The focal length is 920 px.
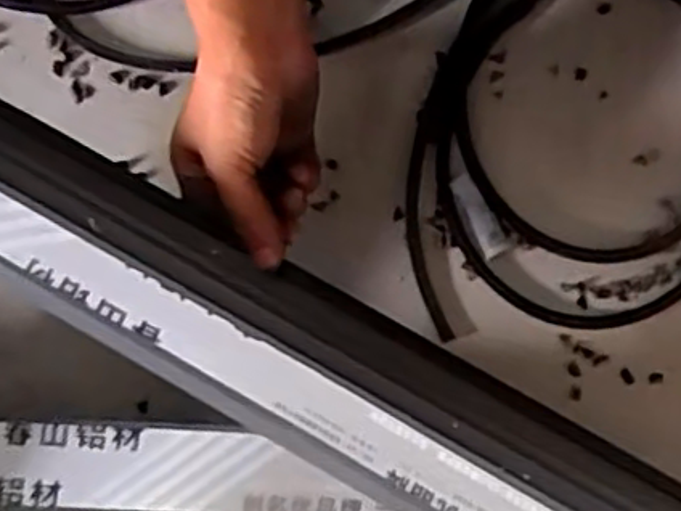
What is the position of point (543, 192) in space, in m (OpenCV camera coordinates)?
(0.129, -0.040, 0.570)

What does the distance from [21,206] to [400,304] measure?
0.766 ft

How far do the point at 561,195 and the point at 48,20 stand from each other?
351 millimetres

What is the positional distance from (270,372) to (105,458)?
13.6cm

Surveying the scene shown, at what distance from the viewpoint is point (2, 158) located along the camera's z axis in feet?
1.519

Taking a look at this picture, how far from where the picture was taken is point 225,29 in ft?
1.451

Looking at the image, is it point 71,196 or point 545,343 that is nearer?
point 71,196

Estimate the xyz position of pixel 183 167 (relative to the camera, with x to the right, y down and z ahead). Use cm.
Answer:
(-8.1, -4.7, 49.6)

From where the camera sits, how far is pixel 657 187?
0.562 meters

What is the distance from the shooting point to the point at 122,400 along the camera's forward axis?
0.586 metres

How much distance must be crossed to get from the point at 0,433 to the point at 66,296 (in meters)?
0.119

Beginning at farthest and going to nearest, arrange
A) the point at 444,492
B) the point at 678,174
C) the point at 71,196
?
the point at 678,174 > the point at 71,196 > the point at 444,492

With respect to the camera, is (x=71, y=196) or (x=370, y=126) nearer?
(x=71, y=196)

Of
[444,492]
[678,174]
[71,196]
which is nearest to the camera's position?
[444,492]

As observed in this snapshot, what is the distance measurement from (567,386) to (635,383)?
0.041 metres

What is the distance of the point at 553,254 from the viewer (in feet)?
1.843

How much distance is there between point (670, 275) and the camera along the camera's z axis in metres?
0.555

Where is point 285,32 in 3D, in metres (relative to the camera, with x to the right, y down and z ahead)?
(-0.027, -0.112, 0.460)

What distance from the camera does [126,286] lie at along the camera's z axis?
0.430 metres

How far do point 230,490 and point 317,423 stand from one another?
10.2 cm

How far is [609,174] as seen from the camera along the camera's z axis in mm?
567

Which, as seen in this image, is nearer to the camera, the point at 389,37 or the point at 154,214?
the point at 154,214

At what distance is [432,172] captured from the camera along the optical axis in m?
0.574
